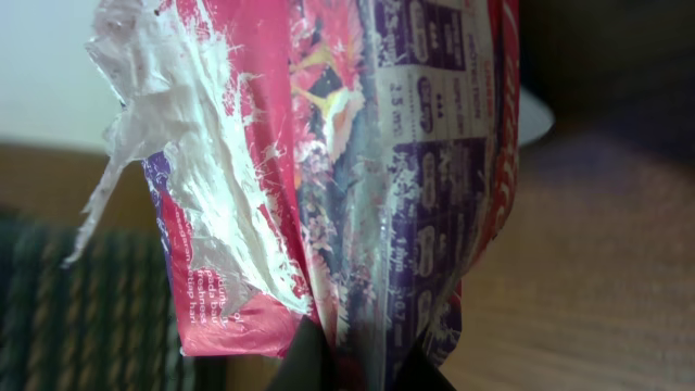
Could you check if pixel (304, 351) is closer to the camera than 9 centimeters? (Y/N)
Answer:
Y
